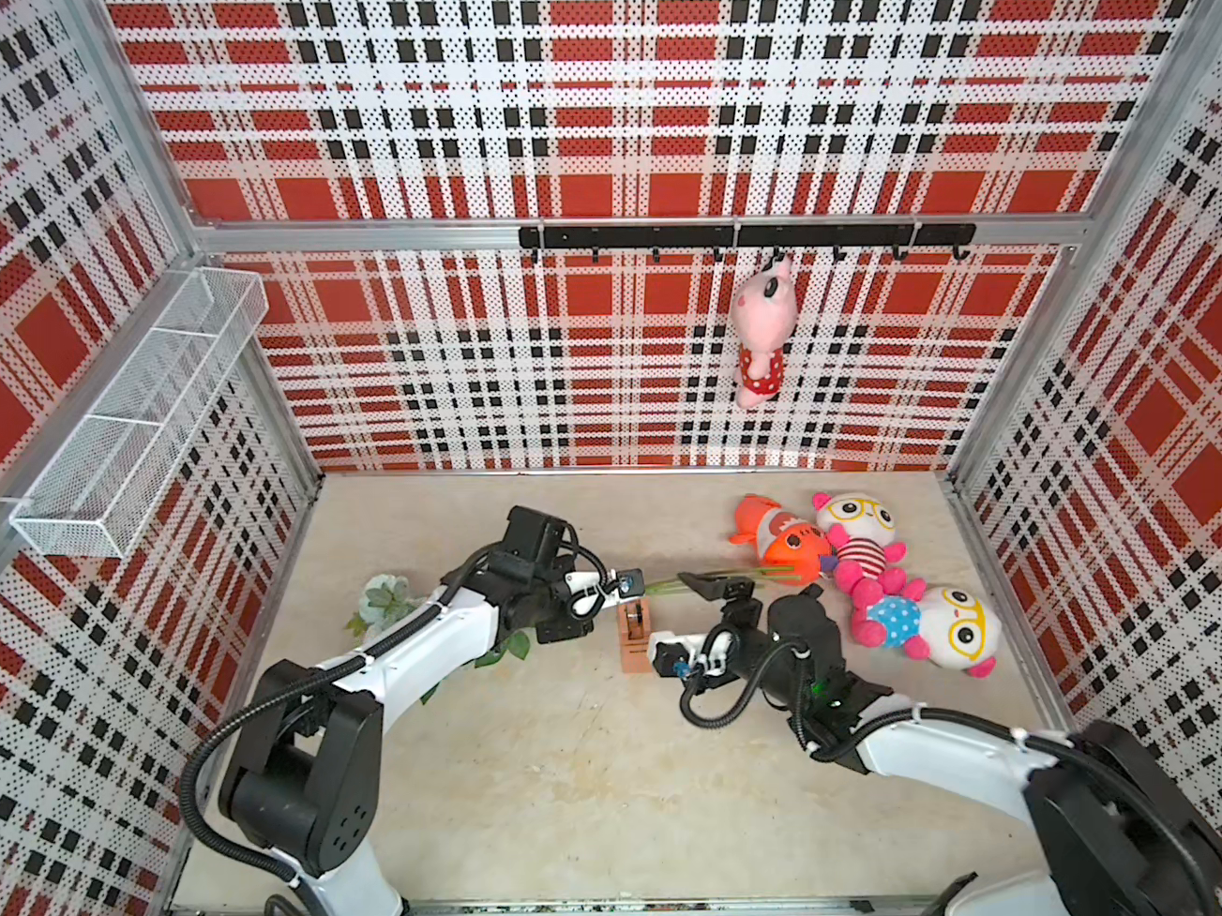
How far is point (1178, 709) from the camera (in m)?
0.809
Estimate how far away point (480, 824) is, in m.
0.857
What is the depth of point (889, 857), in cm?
83.9
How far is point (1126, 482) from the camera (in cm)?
88.7
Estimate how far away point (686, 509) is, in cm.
119.1
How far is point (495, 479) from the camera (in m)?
1.278
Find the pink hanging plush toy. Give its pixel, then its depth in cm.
(763, 305), 91.5 cm
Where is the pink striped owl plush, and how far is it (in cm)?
(861, 529), 106.3 cm
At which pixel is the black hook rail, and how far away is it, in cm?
(535, 237), 89.6 cm
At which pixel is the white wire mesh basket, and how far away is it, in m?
(203, 335), 0.796 m
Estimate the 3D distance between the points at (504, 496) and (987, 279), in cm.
82.3
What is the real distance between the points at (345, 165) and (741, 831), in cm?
96.5
